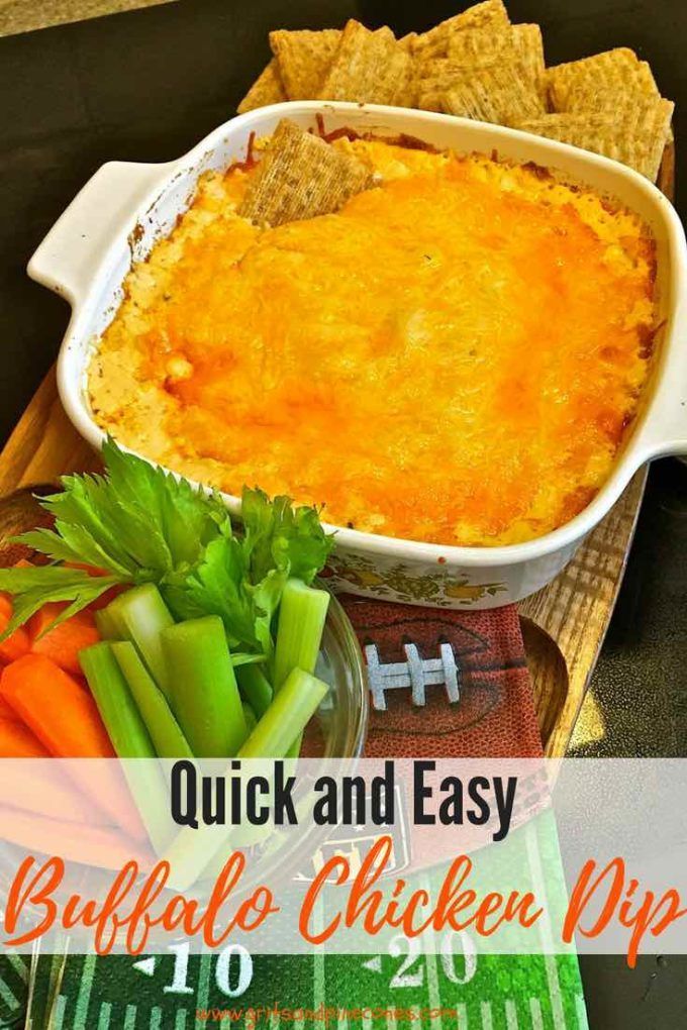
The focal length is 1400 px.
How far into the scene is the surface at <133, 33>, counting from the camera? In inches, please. 21.2 inches
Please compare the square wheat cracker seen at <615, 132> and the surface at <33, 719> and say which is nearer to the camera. the surface at <33, 719>
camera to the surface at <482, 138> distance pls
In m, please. 0.419 meters
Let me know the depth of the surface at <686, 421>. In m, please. 0.348 meters
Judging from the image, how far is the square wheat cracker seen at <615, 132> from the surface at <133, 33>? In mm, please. 210 millimeters
